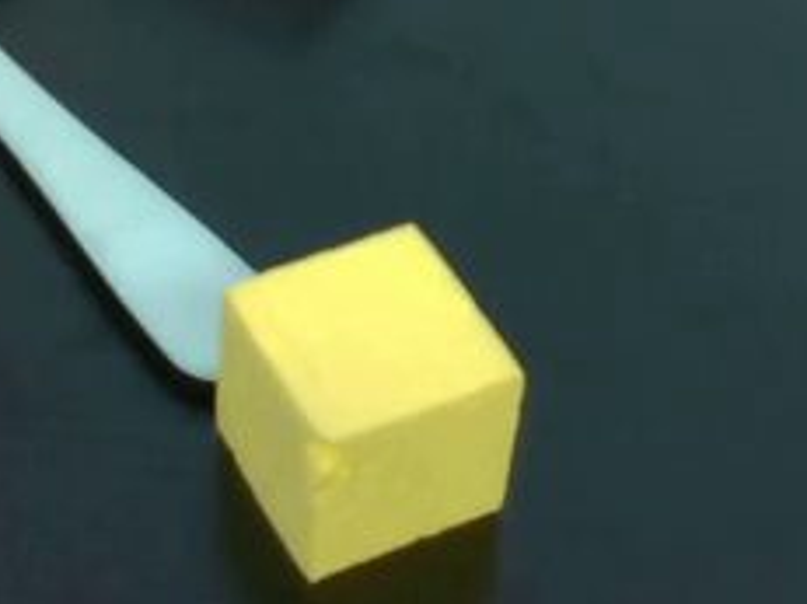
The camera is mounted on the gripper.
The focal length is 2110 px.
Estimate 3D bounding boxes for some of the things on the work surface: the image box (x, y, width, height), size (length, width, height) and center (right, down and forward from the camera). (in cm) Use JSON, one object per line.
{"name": "yellow cube", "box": [217, 223, 307, 360], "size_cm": [3.6, 3.5, 3.3], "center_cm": [-0.7, 1.7, 33.0]}

